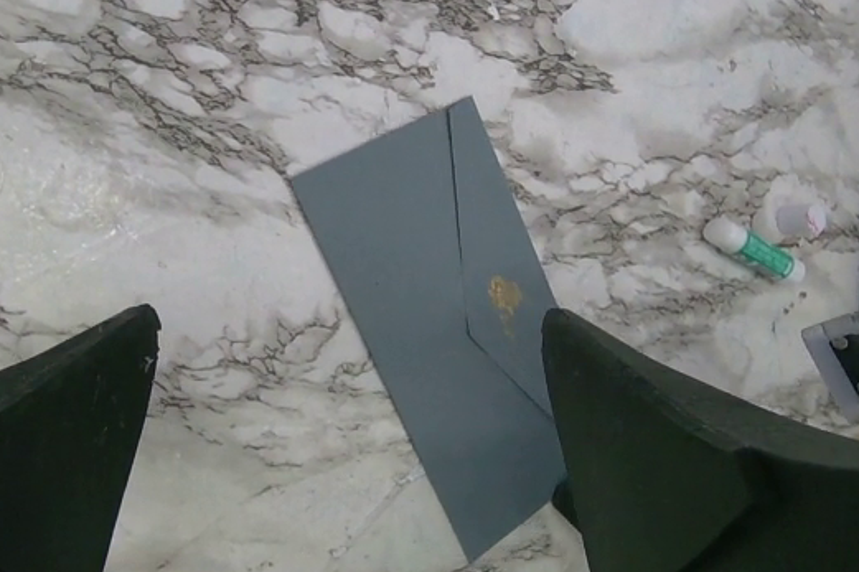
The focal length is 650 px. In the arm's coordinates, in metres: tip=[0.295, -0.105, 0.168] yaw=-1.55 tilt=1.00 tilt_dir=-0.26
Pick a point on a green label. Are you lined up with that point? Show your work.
Green label: pixel (759, 254)
Where the gripper would land if lowered straight down: (227, 305)
Error right in the image ≈ 0.326 m
Error up in the image ≈ 0.027 m
Image right, in the arm's axes = (cos(yaw), sin(yaw)) = (cos(-1.55), sin(-1.55)) = (0.021, -1.000)
Image up, in the arm's axes = (-sin(yaw), cos(yaw)) = (1.000, 0.021)
Move = error right × image right + error up × image up = 0.326 × (0.021, -1.000) + 0.027 × (1.000, 0.021) = (0.034, -0.325) m
Target = tip + move = (0.295, -0.105) + (0.034, -0.325) = (0.329, -0.430) m
Length of the move = √(0.034² + (-0.325)²) = 0.327 m
Lined up (within 0.02 m)? 0.327 ≥ 0.02, so no
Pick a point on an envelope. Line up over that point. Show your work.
Envelope: pixel (411, 213)
Where the gripper would land if lowered straight down: (227, 305)
Error right in the image ≈ 0.091 m
Error up in the image ≈ 0.045 m
Image right, in the arm's axes = (cos(yaw), sin(yaw)) = (cos(-1.55), sin(-1.55)) = (0.021, -1.000)
Image up, in the arm's axes = (-sin(yaw), cos(yaw)) = (1.000, 0.021)
Move = error right × image right + error up × image up = 0.091 × (0.021, -1.000) + 0.045 × (1.000, 0.021) = (0.047, -0.090) m
Target = tip + move = (0.295, -0.105) + (0.047, -0.090) = (0.342, -0.195) m
Length of the move = √(0.047² + (-0.090)²) = 0.102 m
Already lined up (within 0.02 m)? 0.102 ≥ 0.02, so no
